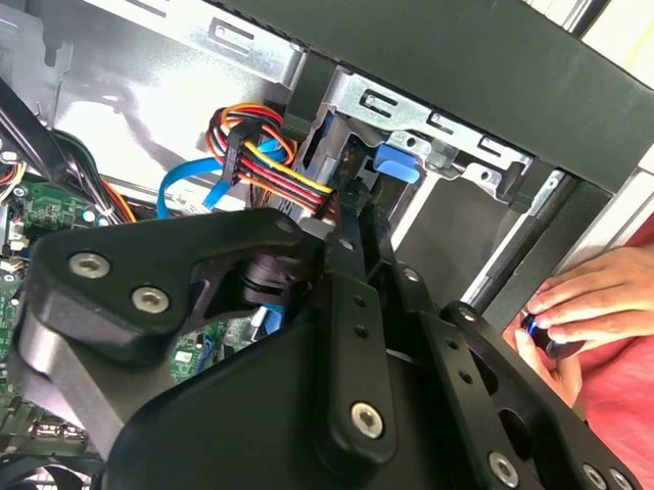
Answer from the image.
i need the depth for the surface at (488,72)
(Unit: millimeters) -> 123 millimeters
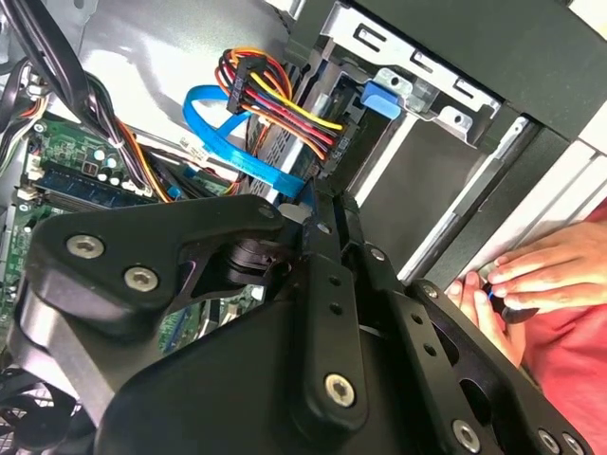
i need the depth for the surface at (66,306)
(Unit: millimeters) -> 69 millimeters
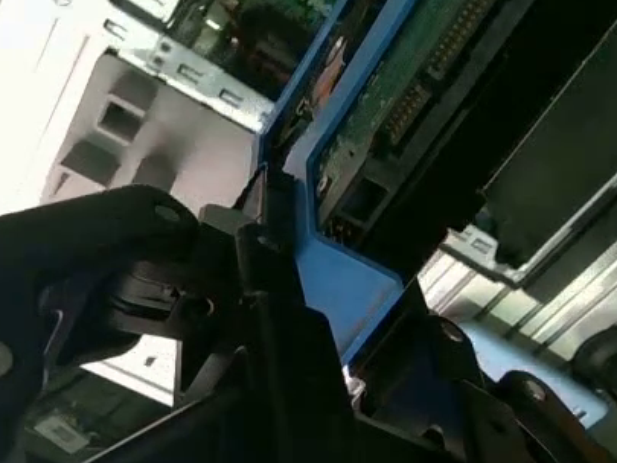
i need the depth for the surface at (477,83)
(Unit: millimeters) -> 121 millimeters
